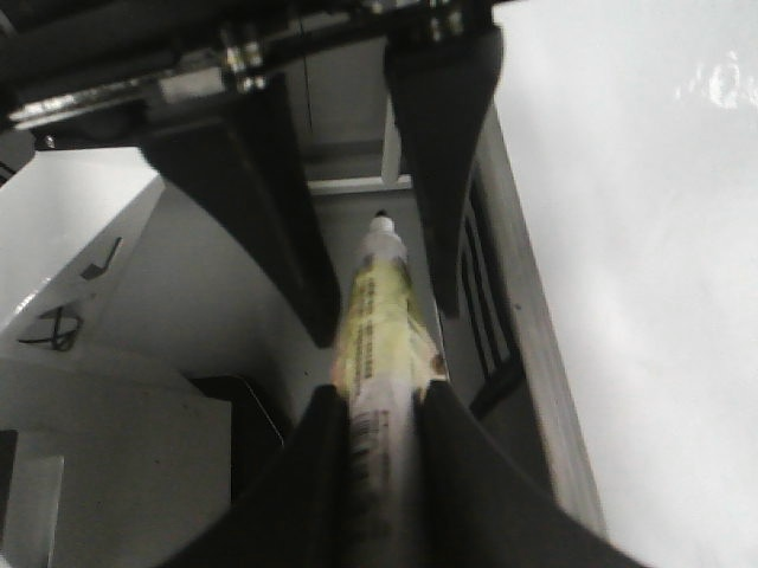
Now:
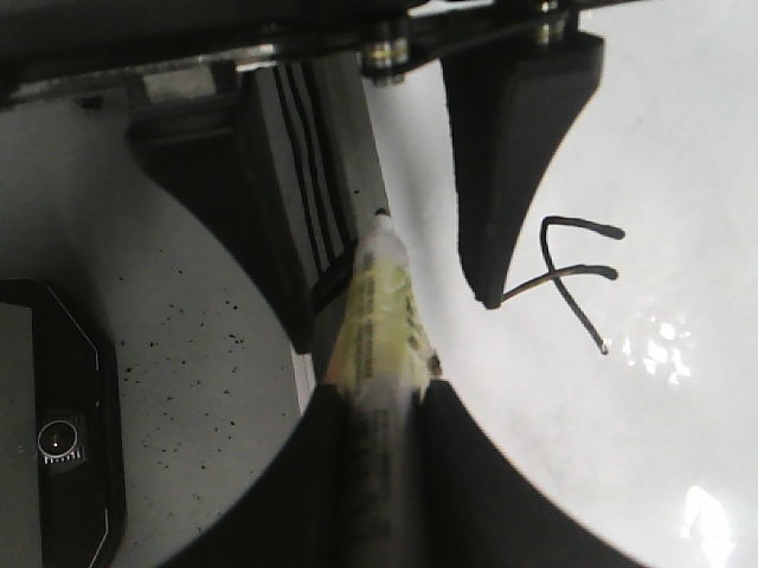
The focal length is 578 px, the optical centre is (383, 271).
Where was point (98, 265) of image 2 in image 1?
[287, 362]
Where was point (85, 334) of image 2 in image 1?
[275, 427]
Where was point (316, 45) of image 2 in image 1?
moved
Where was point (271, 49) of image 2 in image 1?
moved
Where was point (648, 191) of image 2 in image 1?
out of view
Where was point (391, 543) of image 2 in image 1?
on the gripper
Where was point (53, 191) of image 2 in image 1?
[254, 296]
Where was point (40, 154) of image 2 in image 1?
[245, 265]
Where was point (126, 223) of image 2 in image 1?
hidden
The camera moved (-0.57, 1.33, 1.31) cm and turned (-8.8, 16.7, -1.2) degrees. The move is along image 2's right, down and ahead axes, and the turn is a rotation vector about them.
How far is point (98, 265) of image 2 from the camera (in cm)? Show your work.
Match in image 1: (287, 362)
Lens distortion: small
Corrected for the turn = (287, 362) rotated by (8.8, -16.7, 1.2) degrees = (101, 272)
Shift in y = 272 - 265 = 7 px, too small to triangulate
Depth ~ 106.0 cm
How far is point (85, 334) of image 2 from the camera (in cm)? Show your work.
Match in image 1: (275, 427)
Lens distortion: small
Corrected for the turn = (275, 427) rotated by (8.8, -16.7, 1.2) degrees = (88, 341)
Shift in y = 341 - 334 = 7 px, too small to triangulate
Depth ~ 95.1 cm
